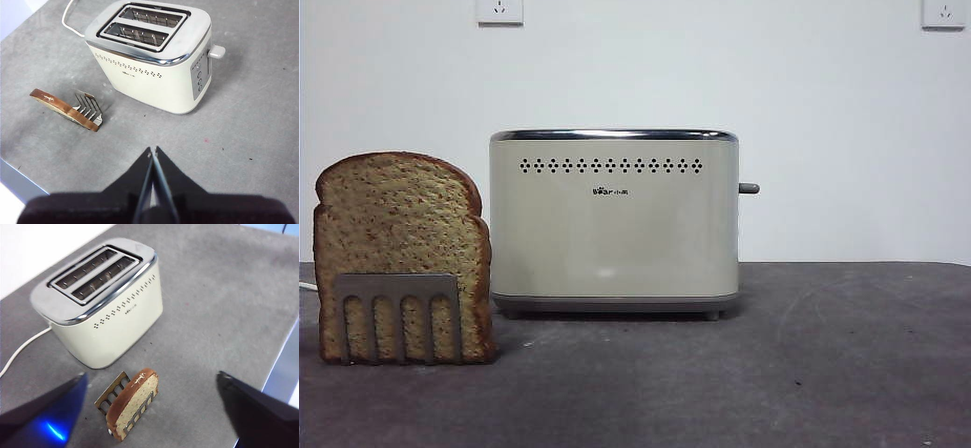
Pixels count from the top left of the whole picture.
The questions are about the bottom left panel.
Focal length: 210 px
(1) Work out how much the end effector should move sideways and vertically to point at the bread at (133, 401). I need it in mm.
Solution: 29 left / 133 down
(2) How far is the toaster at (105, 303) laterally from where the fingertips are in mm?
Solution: 81 left
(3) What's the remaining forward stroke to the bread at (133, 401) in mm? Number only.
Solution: 149
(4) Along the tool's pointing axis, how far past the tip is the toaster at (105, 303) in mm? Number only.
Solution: 248
